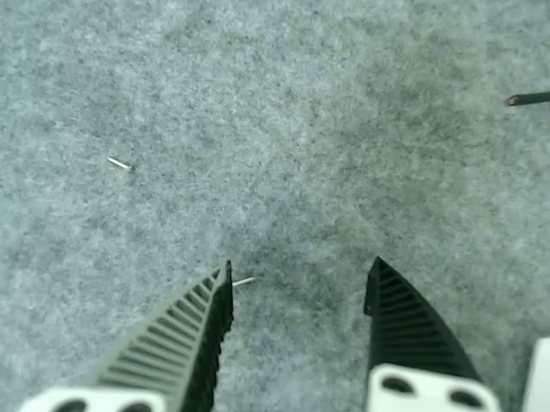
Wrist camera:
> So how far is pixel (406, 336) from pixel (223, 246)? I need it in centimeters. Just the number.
7.3
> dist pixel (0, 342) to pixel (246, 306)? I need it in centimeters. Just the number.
8.6
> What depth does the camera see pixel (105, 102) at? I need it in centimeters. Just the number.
13.7
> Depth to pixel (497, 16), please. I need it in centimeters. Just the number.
15.2
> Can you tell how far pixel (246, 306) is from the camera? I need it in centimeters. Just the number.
14.2
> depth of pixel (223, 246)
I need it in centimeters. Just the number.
14.1
